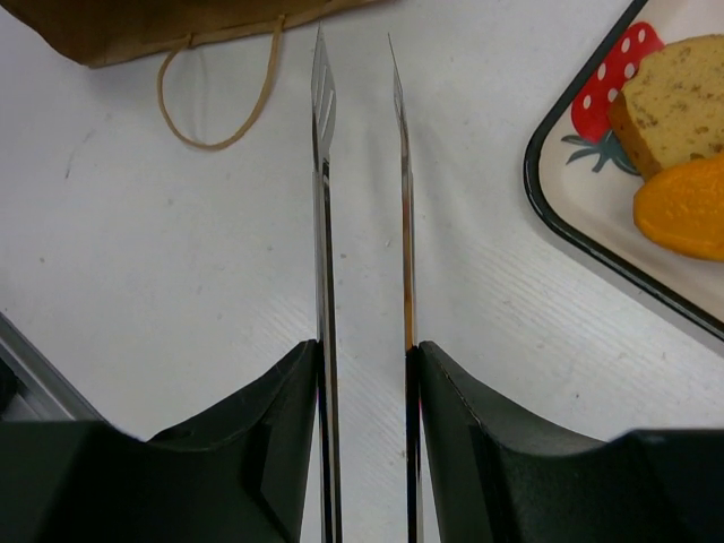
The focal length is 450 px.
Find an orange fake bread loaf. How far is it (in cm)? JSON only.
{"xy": [680, 204], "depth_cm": 19.3}
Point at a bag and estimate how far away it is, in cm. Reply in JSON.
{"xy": [96, 33], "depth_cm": 31.6}
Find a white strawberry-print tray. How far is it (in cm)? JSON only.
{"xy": [582, 180], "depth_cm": 25.0}
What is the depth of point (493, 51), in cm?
27.3
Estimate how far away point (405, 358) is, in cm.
26.2
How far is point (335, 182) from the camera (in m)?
0.286
